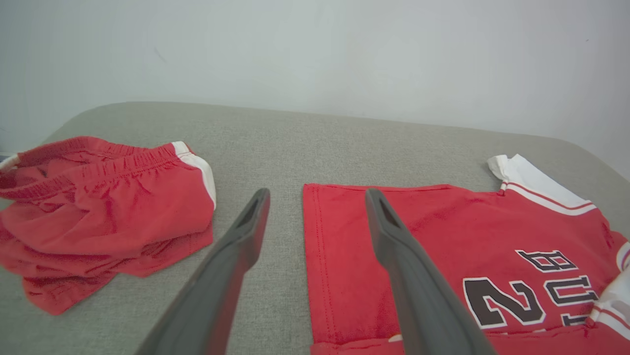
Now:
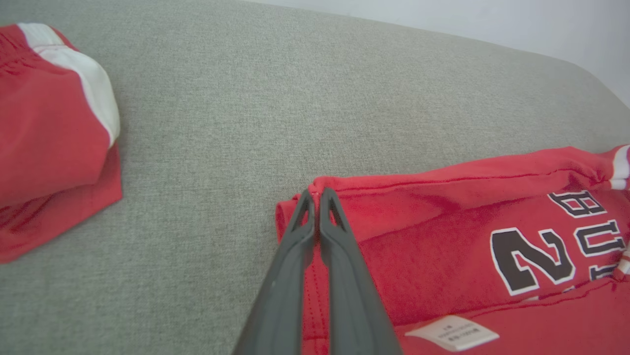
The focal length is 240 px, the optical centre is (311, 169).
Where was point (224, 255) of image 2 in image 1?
[271, 282]
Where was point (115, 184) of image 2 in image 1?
[210, 233]
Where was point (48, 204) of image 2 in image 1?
[174, 242]
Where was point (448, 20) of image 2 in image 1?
[449, 111]
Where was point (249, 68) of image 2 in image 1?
[290, 161]
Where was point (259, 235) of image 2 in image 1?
[294, 271]
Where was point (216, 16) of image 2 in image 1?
[269, 125]
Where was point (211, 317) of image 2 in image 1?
[261, 323]
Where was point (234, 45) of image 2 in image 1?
[281, 145]
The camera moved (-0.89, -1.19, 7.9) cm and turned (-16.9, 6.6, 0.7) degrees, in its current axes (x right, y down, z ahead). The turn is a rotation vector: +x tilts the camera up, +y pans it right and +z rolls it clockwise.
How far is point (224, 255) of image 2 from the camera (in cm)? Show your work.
In image 1: (271, 282)
Lens distortion: small
With the camera's turn undone = (271, 282) rotated by (16.9, -6.6, -0.7) degrees = (247, 206)
Parallax in y = 206 - 255 = -49 px
Pixels from centre = 206 - 169 = 37 px
Depth = (focal length * move down - pixels from centre * move ahead) / parallax = (240 * (-1.19) - 37 * 7.9) / (-49) = (-285.6 - 292.3) / (-49) = -577.9 / (-49) = 11.8 cm
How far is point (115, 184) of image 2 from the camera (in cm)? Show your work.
In image 1: (210, 233)
Lens distortion: small
With the camera's turn undone = (210, 233) rotated by (16.9, -6.6, -0.7) degrees = (180, 164)
Parallax in x = 180 - 115 = 65 px
Pixels from centre = 180 - 311 = -131 px
Depth = (focal length * move right - pixels from centre * move ahead) / parallax = (240 * (-0.89) - (-131) * 7.9) / 65 = (-213.6 - (-1034.9)) / 65 = 821.3 / 65 = 12.6 cm
